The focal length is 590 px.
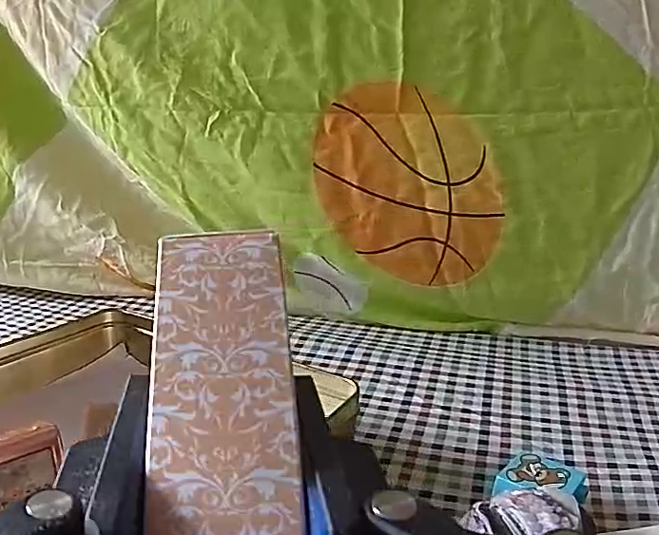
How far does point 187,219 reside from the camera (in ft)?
1.678

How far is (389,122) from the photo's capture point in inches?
17.37

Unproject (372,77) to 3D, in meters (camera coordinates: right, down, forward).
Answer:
(0.036, -0.145, 0.434)

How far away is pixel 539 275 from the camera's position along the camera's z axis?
455 millimetres

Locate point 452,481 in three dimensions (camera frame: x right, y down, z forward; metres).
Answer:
(0.071, 0.117, 0.304)

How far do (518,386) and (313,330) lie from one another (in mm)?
184

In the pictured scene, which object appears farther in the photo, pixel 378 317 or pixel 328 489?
pixel 378 317

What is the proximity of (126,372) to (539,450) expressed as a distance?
0.272 m

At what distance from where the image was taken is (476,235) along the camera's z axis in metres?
0.454

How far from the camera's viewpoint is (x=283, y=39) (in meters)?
0.435

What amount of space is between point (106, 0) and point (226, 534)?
488 mm

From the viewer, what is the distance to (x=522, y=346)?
482mm

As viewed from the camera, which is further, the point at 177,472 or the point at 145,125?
the point at 145,125

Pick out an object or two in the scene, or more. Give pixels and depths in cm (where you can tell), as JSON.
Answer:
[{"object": "tray", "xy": [36, 349], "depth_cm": 33.5}, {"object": "blue picture cube", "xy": [539, 476]}, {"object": "tall orange patterned box", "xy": [222, 425], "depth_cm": 9.2}]

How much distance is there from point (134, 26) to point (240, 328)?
0.432 meters

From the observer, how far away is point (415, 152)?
44.5cm

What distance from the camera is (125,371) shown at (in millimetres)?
372

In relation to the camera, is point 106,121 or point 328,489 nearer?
point 328,489
